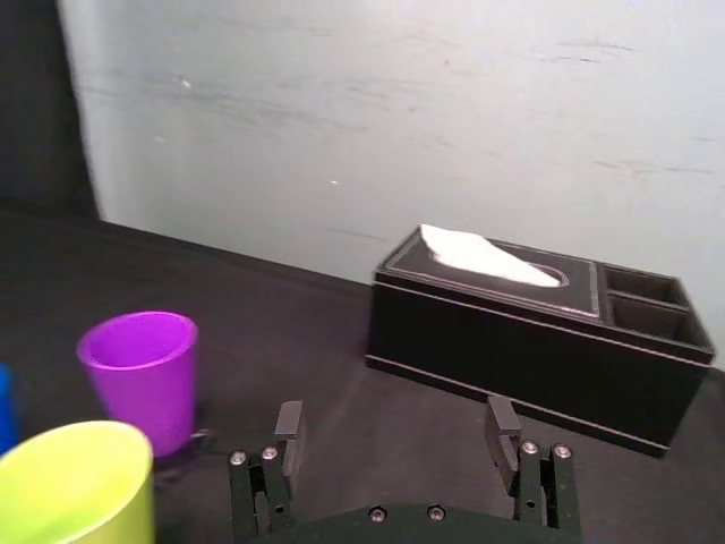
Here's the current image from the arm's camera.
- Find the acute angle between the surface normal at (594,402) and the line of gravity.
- 89 degrees
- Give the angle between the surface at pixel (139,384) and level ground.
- 83 degrees
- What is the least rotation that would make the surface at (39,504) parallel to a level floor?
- 78 degrees
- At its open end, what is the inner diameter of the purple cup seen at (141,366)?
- 6.4 cm
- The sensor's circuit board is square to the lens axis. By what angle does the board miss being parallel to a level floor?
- 64 degrees
